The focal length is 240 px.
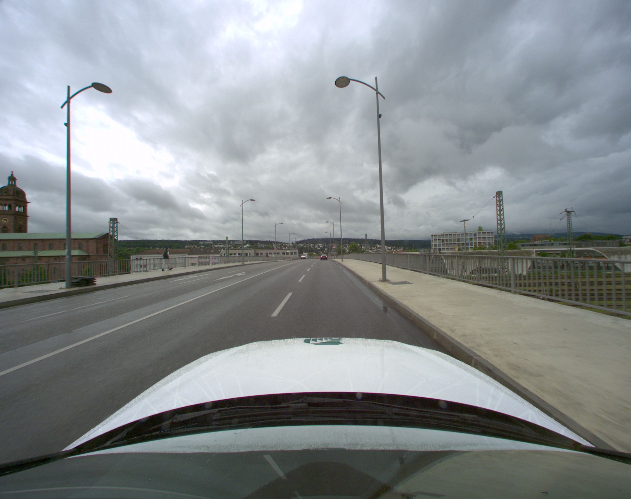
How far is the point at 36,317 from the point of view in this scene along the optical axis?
20.9 ft

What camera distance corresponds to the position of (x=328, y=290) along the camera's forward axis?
9.21m

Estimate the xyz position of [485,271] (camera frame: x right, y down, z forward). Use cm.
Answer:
(502, 70, 718)

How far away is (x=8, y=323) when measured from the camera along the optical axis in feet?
19.2

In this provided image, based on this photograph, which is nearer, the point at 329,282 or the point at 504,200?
the point at 329,282

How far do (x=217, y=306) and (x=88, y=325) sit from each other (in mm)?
2731

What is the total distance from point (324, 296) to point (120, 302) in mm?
6684

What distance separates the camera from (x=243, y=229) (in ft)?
105

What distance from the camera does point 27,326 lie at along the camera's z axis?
5.50 metres

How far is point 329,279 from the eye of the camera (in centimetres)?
1246

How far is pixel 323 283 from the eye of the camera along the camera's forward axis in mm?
11005

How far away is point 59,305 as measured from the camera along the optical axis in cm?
782

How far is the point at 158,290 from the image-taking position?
996 centimetres

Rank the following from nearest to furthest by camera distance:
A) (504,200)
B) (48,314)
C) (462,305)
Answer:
(462,305)
(48,314)
(504,200)

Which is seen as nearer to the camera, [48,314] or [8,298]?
[48,314]

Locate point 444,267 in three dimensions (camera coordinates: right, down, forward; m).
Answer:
(5.08, 0.79, 9.62)

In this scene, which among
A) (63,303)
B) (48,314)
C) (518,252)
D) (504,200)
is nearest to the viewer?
(48,314)

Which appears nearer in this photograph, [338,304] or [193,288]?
[338,304]

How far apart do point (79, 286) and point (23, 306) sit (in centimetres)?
269

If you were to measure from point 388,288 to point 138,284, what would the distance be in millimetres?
12898

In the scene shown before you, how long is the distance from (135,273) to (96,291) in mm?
6746

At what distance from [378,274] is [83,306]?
38.6 ft

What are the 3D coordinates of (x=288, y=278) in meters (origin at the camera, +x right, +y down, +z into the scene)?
(-1.72, 1.64, 12.74)
